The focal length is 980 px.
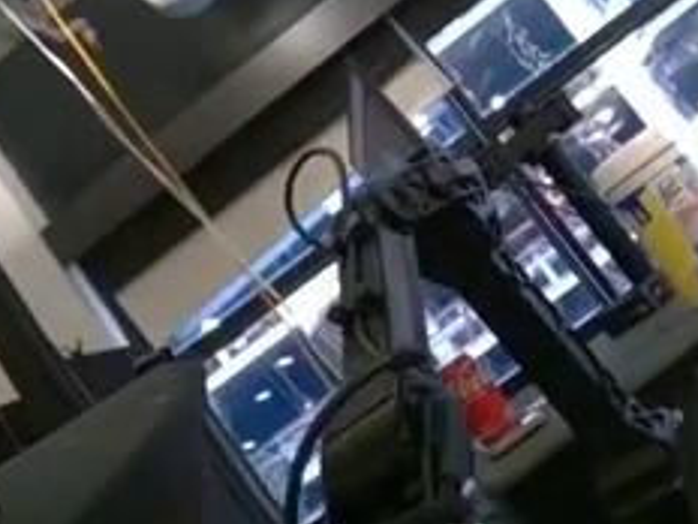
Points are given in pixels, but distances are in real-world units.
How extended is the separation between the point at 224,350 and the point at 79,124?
1021 millimetres

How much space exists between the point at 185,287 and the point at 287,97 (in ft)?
2.621

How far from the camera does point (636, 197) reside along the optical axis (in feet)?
3.806

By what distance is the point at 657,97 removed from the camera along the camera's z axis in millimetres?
3482

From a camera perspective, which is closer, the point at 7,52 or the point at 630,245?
the point at 630,245

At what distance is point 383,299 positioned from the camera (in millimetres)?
567

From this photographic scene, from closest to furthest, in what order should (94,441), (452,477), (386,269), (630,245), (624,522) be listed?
(94,441) < (452,477) < (386,269) < (624,522) < (630,245)

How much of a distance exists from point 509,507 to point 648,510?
1.271ft

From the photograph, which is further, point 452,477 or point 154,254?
point 154,254

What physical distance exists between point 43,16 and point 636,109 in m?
2.208

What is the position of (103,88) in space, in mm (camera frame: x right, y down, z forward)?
(-910, -646, 3625)

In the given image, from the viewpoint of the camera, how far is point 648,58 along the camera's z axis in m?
3.482

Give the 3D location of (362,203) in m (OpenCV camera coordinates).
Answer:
(0.009, -0.039, 0.639)

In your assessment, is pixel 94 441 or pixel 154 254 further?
pixel 154 254

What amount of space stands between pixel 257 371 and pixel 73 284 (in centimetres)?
75.7

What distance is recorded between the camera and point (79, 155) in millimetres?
3720

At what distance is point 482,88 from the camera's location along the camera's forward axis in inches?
140.47

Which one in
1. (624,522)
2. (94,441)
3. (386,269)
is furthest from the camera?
(624,522)

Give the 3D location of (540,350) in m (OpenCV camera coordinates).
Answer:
(0.139, 0.064, 0.710)

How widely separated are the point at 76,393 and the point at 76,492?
0.764m

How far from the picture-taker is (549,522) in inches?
41.69

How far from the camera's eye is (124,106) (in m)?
3.620

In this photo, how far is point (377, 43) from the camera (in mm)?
3575
